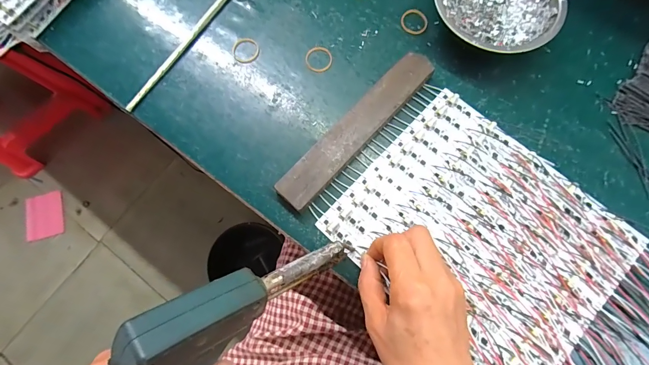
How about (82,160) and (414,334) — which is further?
(82,160)

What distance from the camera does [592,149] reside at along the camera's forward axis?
32.8 cm

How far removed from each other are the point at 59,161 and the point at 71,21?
2.934ft

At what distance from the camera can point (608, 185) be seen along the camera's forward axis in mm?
318

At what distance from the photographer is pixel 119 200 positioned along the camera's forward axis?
1.06 m

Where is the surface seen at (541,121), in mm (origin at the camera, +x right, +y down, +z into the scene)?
(220, -62, 336)

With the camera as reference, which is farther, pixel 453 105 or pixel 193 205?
pixel 193 205

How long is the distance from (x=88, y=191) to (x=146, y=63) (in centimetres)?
91.4

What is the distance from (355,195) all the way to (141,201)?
96.5 cm

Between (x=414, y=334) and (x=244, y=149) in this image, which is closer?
(x=414, y=334)

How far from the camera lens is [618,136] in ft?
1.08

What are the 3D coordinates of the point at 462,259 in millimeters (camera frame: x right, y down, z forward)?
(125, 70, 301)

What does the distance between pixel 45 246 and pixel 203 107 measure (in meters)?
1.04

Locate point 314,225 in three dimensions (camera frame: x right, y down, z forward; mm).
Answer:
(-10, 41, 314)

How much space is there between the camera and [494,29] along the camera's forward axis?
1.151ft

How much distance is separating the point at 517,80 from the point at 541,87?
26 millimetres

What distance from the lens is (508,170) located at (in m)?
0.32

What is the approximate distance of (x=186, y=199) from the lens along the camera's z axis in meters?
1.07

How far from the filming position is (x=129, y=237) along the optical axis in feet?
3.44

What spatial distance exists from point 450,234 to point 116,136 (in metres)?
1.08

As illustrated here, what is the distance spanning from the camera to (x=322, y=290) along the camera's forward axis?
1.293ft

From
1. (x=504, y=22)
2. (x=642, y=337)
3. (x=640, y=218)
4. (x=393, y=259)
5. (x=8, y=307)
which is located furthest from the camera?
(x=8, y=307)

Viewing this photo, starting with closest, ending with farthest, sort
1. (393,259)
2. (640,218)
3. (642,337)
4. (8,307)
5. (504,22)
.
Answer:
(393,259), (642,337), (640,218), (504,22), (8,307)
